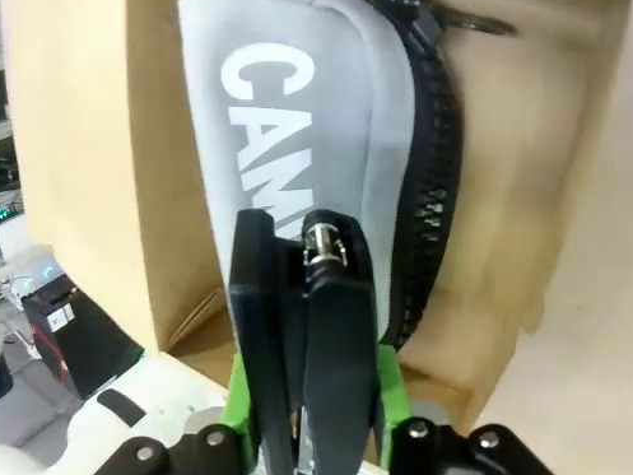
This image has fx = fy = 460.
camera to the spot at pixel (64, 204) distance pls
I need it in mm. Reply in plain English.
From the viewpoint of this photo, the spot at pixel (64, 204) is 280mm away.
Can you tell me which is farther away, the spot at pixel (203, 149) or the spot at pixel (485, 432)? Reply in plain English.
Of the spot at pixel (203, 149) and the spot at pixel (485, 432), the one sitting further away is the spot at pixel (203, 149).
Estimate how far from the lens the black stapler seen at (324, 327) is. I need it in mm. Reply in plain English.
From the viewpoint of this photo, the black stapler seen at (324, 327) is 106mm away.
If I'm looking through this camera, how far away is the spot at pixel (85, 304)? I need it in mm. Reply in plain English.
The spot at pixel (85, 304) sits 1727mm from the camera.
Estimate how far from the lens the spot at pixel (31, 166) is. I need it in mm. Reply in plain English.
In camera coordinates, the spot at pixel (31, 166) has a depth of 309mm.
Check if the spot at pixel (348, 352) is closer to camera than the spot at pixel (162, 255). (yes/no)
Yes
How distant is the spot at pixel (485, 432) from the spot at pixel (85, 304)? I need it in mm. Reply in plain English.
The 3D distance between the spot at pixel (85, 304) and the spot at pixel (485, 432) comes to 1923mm.
